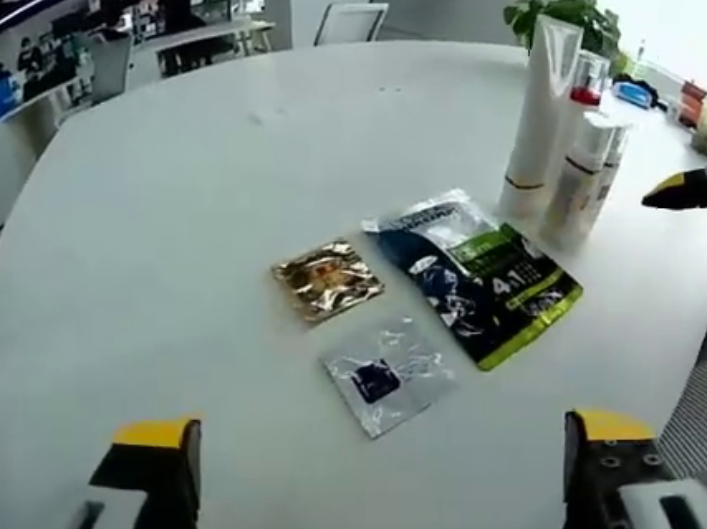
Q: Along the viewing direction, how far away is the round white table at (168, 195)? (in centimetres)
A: I'd estimate 33.4 centimetres.
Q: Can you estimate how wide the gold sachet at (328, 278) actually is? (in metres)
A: I'd say 0.060 metres.
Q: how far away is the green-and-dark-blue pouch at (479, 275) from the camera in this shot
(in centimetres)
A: 25.4 centimetres from the camera.
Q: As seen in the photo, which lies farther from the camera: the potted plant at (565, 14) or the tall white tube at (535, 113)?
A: The potted plant is the farther one.
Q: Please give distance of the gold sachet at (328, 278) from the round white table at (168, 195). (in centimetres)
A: I'd say 22.5 centimetres.
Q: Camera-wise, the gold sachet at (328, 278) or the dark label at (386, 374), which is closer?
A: The dark label is the nearer one.
